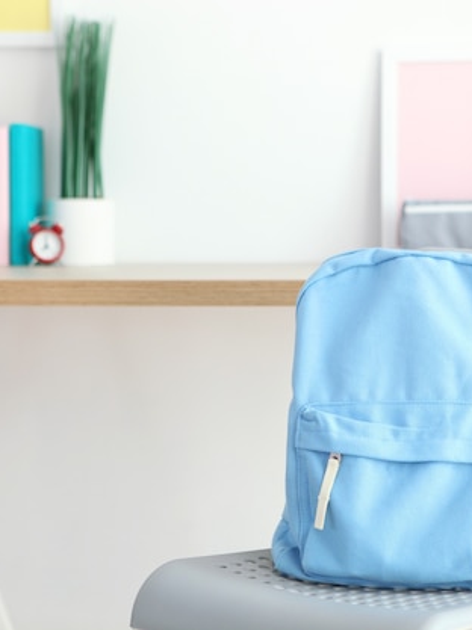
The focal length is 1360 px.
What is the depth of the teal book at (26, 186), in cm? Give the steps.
Edge pixels: (26, 123), (26, 265)
Real size ~ 24.0 cm
Size in pixels = 265 - 123 = 142 px
Depth = focal length * real size / size in pixels = 1360 * 24.0 / 142 = 229.9 cm
